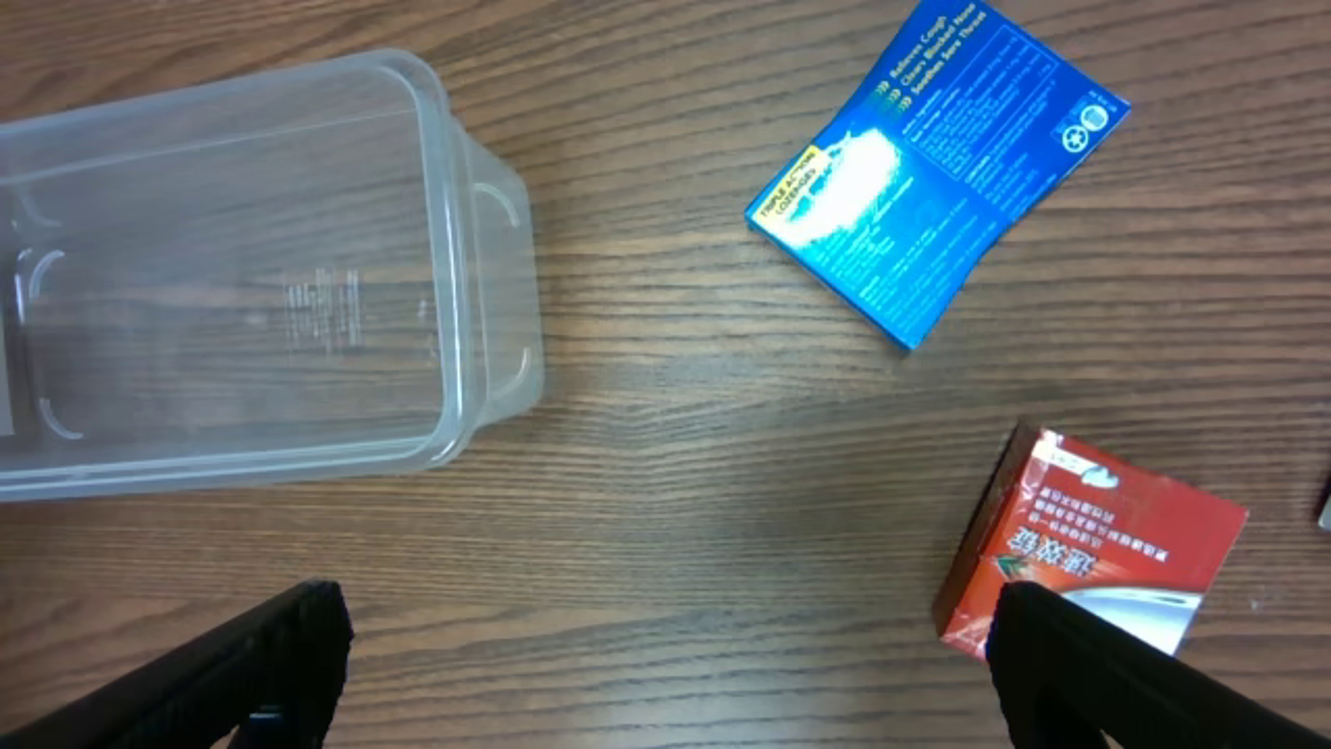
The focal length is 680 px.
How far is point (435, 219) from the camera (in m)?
0.208
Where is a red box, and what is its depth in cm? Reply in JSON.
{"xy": [1088, 527], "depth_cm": 22.9}
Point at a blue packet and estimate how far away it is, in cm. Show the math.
Position in the image: (972, 121)
Endpoints: (832, 285), (1037, 42)
Size in pixels = √((1037 − 832)² + (285 − 42)²) = 318 px
Actual size ≈ 11.0 cm
Distance = focal length × actual size / size in pixels = 680 × 11.0 / 318 = 23.5 cm
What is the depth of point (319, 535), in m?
0.331
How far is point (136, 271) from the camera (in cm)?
34.9
